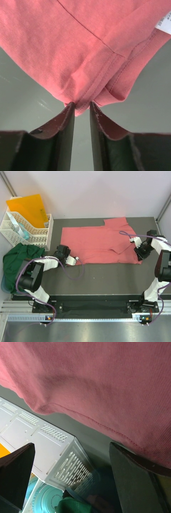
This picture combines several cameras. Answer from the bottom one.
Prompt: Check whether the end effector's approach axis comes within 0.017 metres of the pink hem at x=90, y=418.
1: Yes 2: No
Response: 2: No

